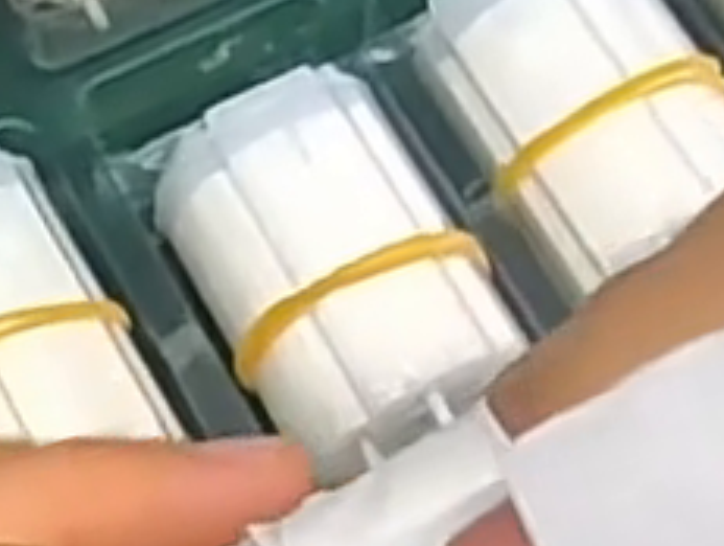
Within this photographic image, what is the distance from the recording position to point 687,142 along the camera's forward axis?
0.289 meters

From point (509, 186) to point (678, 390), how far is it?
0.179 m

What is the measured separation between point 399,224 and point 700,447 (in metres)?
0.163

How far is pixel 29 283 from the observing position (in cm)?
27.0

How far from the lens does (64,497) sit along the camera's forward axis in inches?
6.72

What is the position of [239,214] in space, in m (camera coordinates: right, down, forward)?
(-0.018, -0.009, 0.281)

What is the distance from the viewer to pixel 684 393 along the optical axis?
0.120m

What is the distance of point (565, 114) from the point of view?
293mm

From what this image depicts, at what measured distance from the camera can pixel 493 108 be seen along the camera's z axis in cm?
29.8

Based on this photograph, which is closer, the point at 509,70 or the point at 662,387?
the point at 662,387

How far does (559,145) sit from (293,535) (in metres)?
0.164

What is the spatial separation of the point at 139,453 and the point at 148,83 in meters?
0.161

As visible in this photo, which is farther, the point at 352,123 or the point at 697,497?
the point at 352,123

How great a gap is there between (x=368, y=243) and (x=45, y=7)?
0.076 metres

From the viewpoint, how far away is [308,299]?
274 millimetres

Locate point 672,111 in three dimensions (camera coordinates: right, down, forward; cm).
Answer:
(4.7, -2.4, 29.1)

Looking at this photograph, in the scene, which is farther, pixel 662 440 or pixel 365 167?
pixel 365 167

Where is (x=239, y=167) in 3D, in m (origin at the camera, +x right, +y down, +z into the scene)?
(-0.018, -0.016, 0.281)

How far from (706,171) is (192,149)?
0.078 metres

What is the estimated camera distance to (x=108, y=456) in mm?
176

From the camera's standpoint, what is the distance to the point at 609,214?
0.290 meters
